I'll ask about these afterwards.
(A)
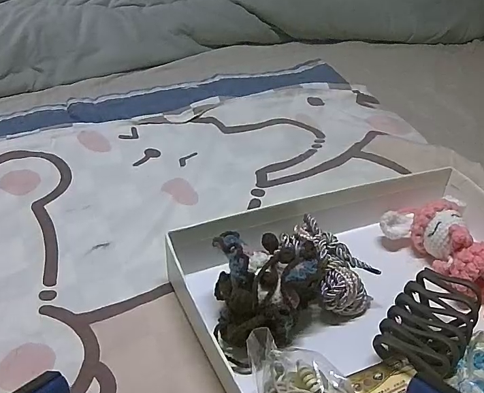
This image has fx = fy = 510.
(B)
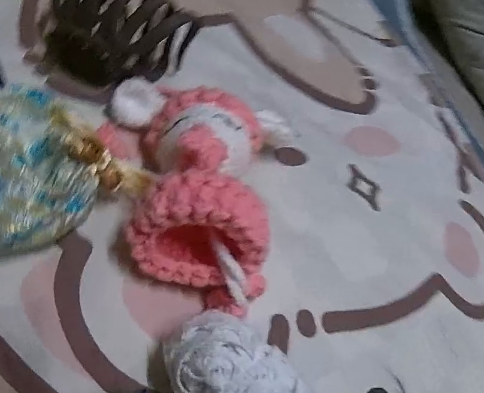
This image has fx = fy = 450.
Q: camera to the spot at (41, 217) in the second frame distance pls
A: 15.8 centimeters
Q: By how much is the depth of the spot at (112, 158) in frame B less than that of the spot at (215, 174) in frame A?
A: 34.5 centimeters
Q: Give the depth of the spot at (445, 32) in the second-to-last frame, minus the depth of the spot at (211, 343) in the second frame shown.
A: 86.5 centimeters
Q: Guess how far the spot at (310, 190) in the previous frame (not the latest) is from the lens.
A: 52.0 centimeters
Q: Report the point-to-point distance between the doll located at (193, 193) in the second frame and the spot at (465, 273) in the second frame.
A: 22.8 centimeters
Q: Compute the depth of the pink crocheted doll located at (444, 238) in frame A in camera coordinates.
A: 42.2 centimeters
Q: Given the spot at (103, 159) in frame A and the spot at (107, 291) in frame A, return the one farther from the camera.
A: The spot at (103, 159) in frame A
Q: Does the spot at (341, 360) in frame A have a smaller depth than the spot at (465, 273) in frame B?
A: No
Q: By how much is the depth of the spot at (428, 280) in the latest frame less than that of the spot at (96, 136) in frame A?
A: 29.0 centimeters
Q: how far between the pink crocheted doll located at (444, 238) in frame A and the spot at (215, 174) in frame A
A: 24.1 centimeters
